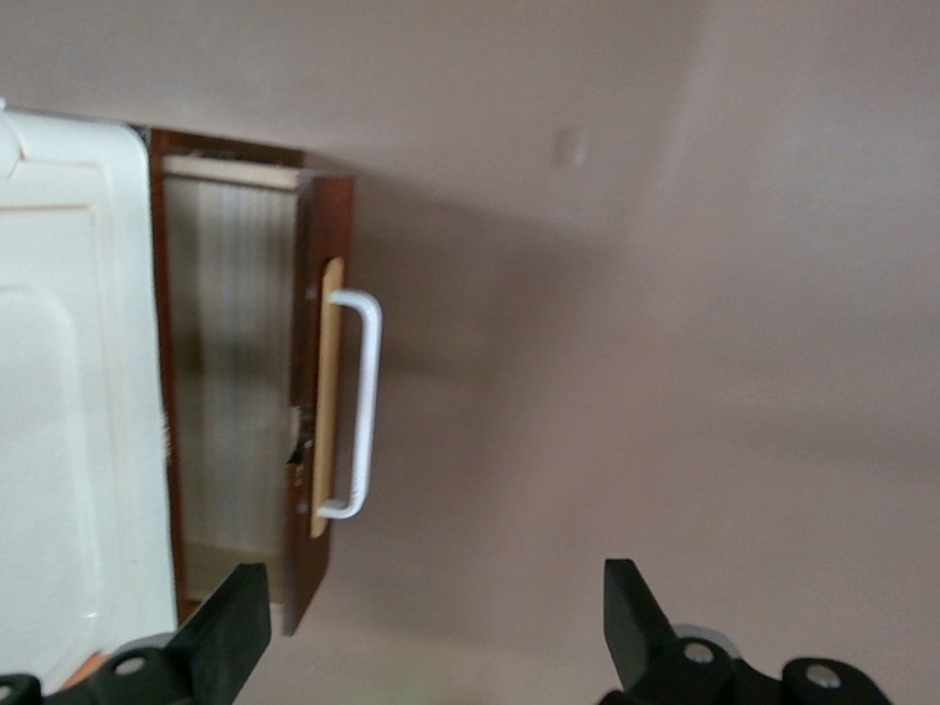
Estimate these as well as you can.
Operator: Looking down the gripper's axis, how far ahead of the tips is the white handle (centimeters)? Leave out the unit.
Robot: 22.1
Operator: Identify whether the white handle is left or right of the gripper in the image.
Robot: left
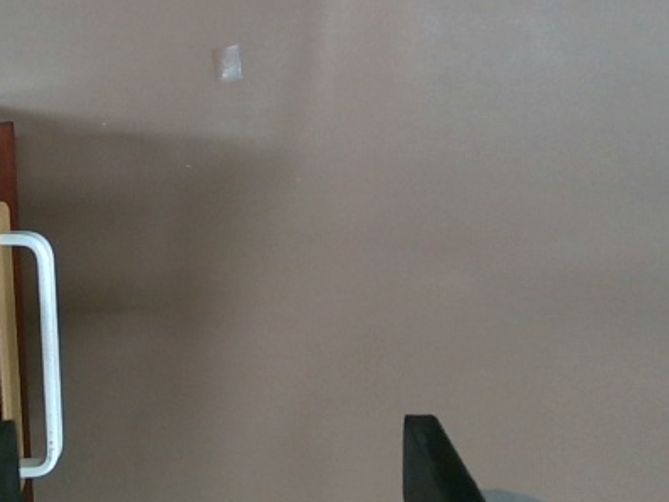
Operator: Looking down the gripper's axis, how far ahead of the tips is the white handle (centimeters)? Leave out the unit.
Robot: 26.4
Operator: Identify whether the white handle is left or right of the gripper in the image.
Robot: left
